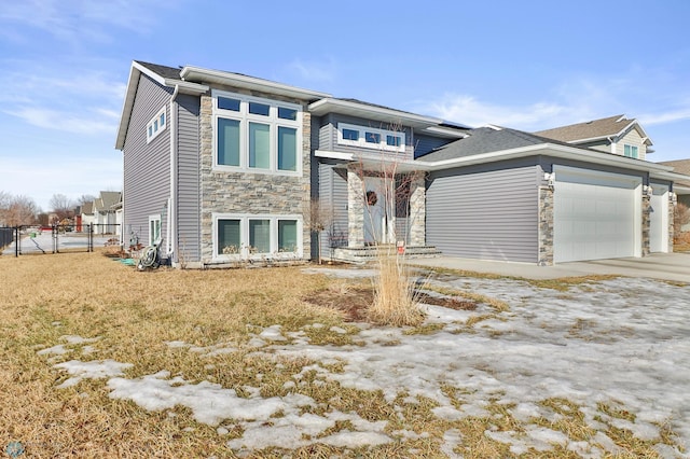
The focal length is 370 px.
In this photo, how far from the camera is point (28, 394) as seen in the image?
2.63 meters

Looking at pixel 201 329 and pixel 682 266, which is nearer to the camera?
pixel 201 329

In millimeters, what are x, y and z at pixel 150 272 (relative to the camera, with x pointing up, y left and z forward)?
(-1144, 5227, 9828)

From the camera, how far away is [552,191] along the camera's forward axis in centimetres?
1130

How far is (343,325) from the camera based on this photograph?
4.61 metres

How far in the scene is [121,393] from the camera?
2.69m

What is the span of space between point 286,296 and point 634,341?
4.80m

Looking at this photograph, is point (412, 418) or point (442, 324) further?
point (442, 324)

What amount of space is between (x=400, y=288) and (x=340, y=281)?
10.5ft

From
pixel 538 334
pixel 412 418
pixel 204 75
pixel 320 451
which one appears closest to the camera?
pixel 320 451

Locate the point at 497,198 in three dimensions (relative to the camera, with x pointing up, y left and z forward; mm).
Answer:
(1016, -5045, 12102)

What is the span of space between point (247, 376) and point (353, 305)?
9.38ft

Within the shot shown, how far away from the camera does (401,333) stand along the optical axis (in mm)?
4316

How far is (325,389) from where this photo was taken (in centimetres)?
276

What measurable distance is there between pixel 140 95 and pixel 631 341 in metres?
16.4

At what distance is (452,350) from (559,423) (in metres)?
1.44

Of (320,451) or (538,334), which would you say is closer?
(320,451)

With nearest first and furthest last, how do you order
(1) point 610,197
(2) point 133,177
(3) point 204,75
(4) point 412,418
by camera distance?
(4) point 412,418 → (3) point 204,75 → (1) point 610,197 → (2) point 133,177

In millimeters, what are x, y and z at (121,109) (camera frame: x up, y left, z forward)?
(5167, 9615, 15727)

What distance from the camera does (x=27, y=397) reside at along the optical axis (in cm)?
260

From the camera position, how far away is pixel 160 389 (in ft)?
9.04

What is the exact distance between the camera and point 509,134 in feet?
42.7

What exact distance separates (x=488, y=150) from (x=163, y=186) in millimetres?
10676
